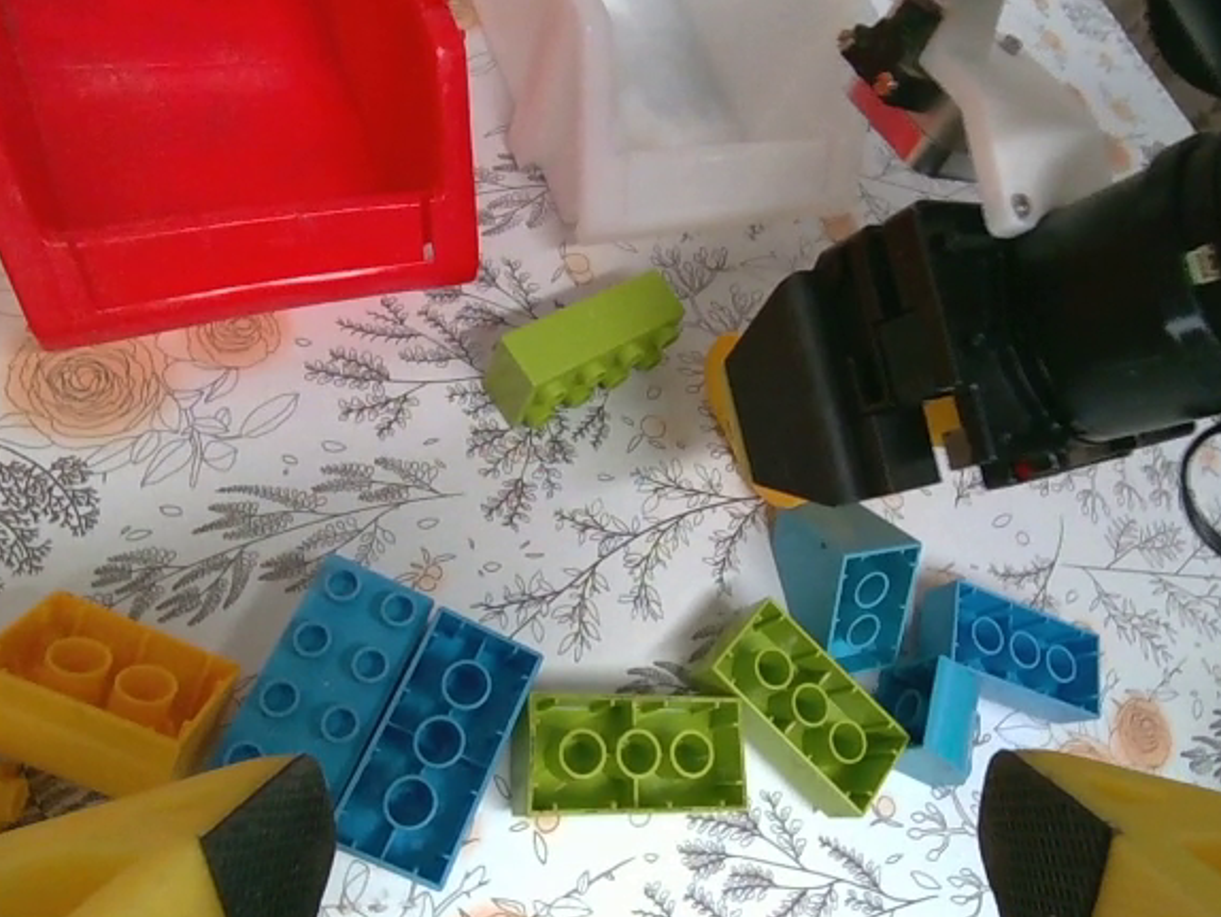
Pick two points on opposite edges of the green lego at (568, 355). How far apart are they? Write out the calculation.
True size: about 7.2 cm
Endpoints: (490, 399), (678, 294)
Apparent size = sqrt((678 - 490)^2 + (399 - 294)^2) = 215 px
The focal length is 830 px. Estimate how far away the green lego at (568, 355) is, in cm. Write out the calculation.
Depth = focal length * true size / apparent size = 830 * 7.2 / 215 = 27.8 cm
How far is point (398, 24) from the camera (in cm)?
24.0
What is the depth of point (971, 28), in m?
0.199
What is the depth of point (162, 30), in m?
0.280
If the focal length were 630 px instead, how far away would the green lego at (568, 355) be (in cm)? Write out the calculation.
Depth = focal length * true size / apparent size = 630 * 7.2 / 215 = 21.1 cm
